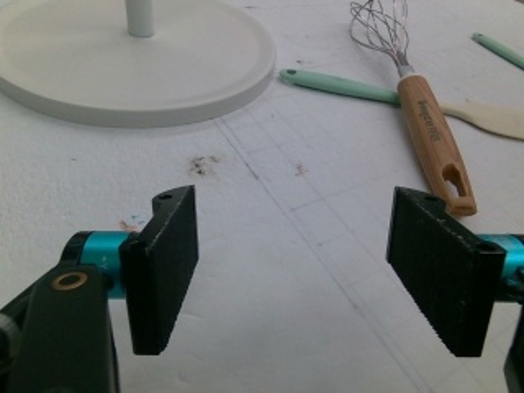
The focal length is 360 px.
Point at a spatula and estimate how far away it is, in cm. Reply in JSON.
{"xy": [511, 123], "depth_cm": 28.4}
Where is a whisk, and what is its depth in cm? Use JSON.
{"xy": [377, 27], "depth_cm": 39.2}
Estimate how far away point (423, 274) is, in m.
0.088
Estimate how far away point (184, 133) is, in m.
0.215
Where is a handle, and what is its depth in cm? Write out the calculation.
Position in the image: (438, 151)
Opposite edges: (418, 154), (455, 139)
Size in pixels = √((455 - 418)² + (154 - 139)²) = 40 px
Physical size ≈ 2.4 cm
Depth = focal length × physical size / size in pixels = 360 × 2.4 / 40 = 21.6 cm
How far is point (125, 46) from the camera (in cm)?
25.9
